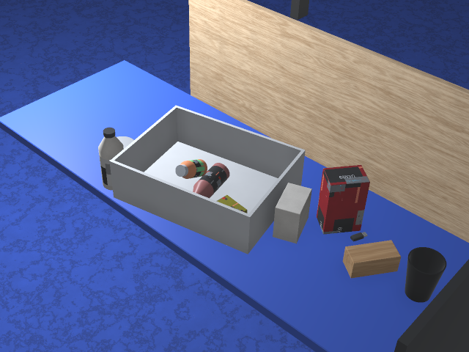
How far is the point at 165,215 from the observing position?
1.68m

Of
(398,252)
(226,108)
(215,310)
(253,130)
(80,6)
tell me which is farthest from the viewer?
(80,6)

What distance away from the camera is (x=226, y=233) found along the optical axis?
5.242 ft

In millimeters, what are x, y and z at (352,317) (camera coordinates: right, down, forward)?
(257, 309, 1459)

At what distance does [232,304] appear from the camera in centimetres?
231.5

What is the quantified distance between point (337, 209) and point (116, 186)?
56.2 cm

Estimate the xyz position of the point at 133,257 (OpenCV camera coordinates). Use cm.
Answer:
(-37.6, 30.2, 247.6)

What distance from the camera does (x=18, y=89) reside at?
3353 mm

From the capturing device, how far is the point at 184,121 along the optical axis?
6.183ft

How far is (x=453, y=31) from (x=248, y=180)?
266.1cm

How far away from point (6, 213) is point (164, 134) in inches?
42.93

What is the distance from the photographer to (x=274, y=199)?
164.1 cm

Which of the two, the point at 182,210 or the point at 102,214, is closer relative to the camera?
the point at 182,210

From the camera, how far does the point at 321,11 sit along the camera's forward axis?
13.609ft

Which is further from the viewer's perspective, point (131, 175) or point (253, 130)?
point (253, 130)

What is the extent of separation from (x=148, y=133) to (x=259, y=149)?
300mm

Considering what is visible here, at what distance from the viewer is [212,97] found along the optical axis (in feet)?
8.53
